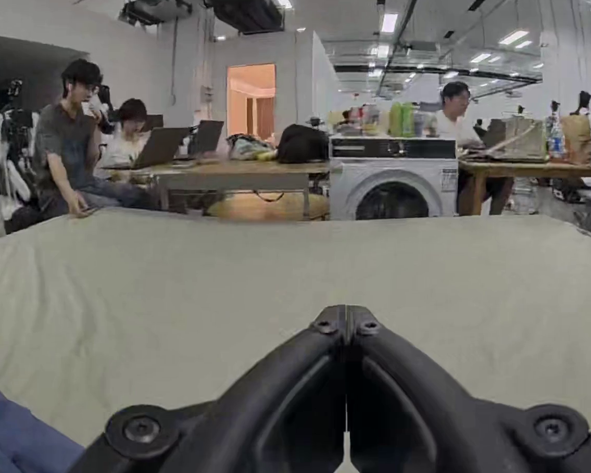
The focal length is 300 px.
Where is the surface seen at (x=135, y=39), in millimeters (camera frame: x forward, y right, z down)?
(4343, -3275, -3501)

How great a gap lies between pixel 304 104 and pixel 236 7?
245.4 centimetres

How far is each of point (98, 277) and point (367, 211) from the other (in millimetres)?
1098

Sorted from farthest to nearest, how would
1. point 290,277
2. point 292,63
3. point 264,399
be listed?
point 292,63 > point 290,277 > point 264,399

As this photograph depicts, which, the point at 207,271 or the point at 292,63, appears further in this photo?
the point at 292,63

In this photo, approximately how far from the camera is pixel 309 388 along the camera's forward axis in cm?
7.4

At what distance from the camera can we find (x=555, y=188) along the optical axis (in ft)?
9.613

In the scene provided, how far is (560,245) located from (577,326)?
420 millimetres

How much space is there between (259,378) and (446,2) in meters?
9.716

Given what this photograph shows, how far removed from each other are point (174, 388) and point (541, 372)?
0.461 metres

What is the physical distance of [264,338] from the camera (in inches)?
17.17

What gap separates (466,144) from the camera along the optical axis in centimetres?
161.6

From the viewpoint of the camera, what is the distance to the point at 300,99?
5744mm

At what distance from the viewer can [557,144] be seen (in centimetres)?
118.3

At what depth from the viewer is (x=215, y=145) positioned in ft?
5.448

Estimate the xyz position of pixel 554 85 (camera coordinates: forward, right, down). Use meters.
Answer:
(3.817, 5.232, -2.874)

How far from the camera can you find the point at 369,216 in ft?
4.382

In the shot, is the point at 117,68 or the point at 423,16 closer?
the point at 117,68

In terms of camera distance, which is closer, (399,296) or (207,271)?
(399,296)

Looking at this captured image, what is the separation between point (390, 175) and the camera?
4.015 ft

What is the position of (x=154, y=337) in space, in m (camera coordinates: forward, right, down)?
(0.426, -0.222, 0.163)

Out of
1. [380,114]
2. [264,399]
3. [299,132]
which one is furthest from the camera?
[380,114]

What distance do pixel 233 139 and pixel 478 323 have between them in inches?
52.71
